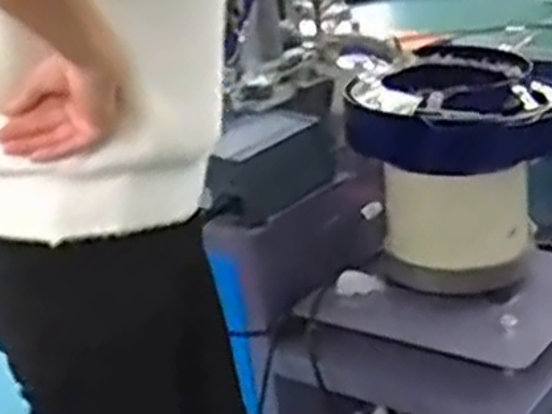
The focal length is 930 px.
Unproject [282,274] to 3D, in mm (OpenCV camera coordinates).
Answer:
(12, 117, 1637)

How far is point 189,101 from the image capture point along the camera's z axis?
35.99 inches

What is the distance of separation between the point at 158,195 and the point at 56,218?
90mm

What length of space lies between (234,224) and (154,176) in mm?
438

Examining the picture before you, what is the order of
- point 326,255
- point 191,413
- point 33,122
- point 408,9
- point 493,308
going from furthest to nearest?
point 408,9 > point 326,255 > point 493,308 > point 191,413 > point 33,122

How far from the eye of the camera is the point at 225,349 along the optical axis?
1.16 metres

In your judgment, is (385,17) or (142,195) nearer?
(142,195)

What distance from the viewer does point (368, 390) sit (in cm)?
129.5

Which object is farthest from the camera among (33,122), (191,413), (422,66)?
(422,66)

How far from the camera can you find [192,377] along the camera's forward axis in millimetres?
1073

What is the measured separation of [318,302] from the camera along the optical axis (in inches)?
52.86

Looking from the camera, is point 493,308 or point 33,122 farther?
point 493,308

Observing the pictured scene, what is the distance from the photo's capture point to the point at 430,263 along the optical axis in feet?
4.36

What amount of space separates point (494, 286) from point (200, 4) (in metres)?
0.63

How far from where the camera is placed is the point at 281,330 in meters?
1.35

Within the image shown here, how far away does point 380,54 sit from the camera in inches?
61.85

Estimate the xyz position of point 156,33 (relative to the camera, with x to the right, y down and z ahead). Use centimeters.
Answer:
(-10.1, -15.0, 84.9)

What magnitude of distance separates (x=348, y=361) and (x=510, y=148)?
0.38 metres

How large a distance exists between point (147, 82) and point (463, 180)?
0.52 metres

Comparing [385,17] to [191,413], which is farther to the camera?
[385,17]

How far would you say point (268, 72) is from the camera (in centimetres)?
156.4

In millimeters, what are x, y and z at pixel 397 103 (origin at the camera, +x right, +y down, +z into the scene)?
(156, -134, 1204)

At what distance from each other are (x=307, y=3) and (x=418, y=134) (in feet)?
2.00
